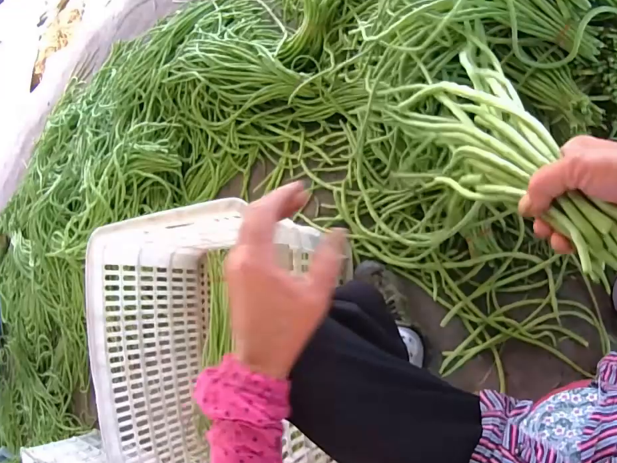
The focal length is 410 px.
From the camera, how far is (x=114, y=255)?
2.411ft

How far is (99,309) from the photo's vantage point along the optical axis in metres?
0.679

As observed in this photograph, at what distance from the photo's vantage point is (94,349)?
0.658 m

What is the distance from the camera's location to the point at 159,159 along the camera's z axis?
0.907 metres

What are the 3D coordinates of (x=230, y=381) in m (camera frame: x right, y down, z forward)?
(-0.058, 0.101, 0.271)

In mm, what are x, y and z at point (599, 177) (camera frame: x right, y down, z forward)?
(169, -39, 199)

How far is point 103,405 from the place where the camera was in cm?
65.2

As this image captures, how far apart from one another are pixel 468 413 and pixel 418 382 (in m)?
0.065

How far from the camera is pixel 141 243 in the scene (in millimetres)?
766

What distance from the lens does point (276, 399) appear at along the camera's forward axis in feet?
0.896

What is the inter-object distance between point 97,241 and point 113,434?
0.346 metres

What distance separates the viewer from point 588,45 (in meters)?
0.436

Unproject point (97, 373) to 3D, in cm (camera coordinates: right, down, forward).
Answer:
(-40.7, 23.2, 65.6)

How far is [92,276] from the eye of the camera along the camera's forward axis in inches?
26.68
